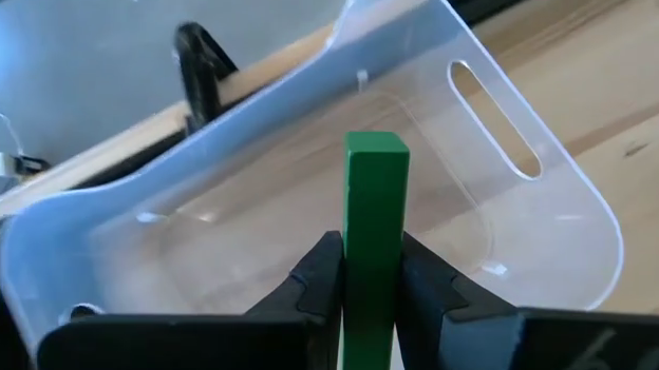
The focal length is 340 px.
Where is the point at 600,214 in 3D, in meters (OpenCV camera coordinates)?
(0.151, 0.016, 0.186)

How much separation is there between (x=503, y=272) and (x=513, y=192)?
0.150ft

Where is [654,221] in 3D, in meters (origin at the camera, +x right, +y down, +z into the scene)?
(0.178, 0.020, 0.182)

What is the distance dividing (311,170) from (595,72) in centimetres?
17.6

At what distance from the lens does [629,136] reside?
0.621 ft

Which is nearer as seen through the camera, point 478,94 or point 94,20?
point 478,94

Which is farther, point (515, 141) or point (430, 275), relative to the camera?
point (515, 141)

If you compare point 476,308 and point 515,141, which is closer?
point 476,308

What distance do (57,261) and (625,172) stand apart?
33.7cm

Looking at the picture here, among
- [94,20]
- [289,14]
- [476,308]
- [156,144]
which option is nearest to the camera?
[476,308]

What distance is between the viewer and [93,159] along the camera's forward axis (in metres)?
0.221

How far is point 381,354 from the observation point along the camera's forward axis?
9.1 cm

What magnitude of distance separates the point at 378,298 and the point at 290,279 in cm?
2.6

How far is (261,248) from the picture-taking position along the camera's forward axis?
20.3cm

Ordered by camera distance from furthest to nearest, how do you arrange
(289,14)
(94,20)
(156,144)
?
1. (94,20)
2. (289,14)
3. (156,144)

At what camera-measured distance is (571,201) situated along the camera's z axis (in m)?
0.189

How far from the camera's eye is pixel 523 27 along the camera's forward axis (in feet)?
0.669

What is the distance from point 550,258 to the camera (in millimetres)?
185

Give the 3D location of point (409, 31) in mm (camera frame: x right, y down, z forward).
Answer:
(47, -90, 199)

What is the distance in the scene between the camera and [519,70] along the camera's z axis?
20.1 cm

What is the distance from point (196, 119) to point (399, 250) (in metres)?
0.146

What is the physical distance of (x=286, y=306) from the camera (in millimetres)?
61

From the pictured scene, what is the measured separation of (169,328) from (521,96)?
0.220 m
